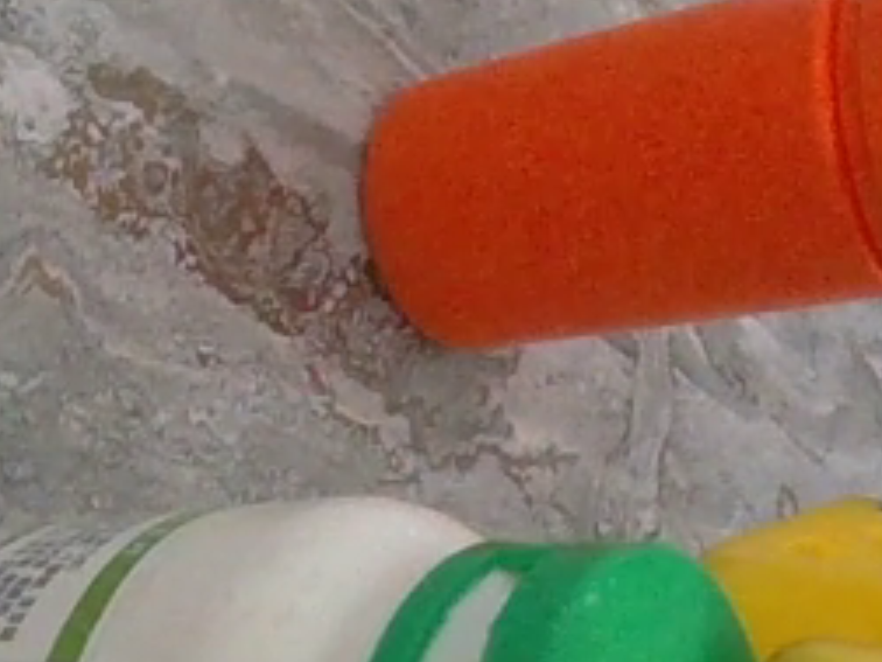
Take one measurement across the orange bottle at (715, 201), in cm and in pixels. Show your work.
True span ≈ 5.0 cm
Edge pixels: (684, 10), (734, 314)
Apparent span = √((734 − 684)² + (314 − 10)²) = 308 px
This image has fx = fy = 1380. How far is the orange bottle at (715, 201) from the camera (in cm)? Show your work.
Distance from the camera = focal length × true span / apparent span = 1380 × 5.0 / 308 = 22.4 cm
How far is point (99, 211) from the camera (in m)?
0.203
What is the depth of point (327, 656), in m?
0.098
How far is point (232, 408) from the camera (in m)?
0.220
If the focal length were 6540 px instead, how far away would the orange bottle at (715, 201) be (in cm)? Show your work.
Distance from the camera = focal length × true span / apparent span = 6540 × 5.0 / 308 = 106.2 cm
